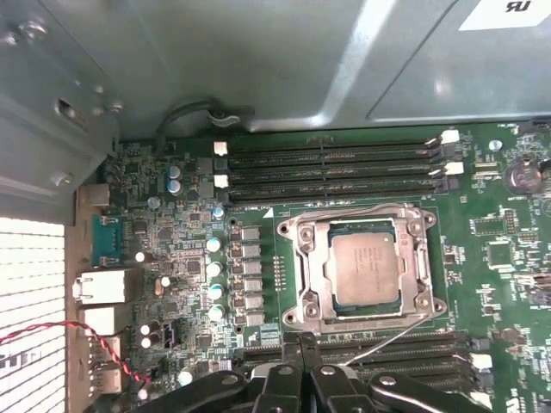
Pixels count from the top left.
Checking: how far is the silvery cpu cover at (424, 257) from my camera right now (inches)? 8.3 in
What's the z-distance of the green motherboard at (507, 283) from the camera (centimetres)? 21.8 cm
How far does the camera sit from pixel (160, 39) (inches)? 5.0 in
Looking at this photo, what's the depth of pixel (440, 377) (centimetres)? 20.5 cm
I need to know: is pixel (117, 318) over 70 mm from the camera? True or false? true
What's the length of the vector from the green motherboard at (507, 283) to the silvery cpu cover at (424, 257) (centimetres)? 6.0 cm
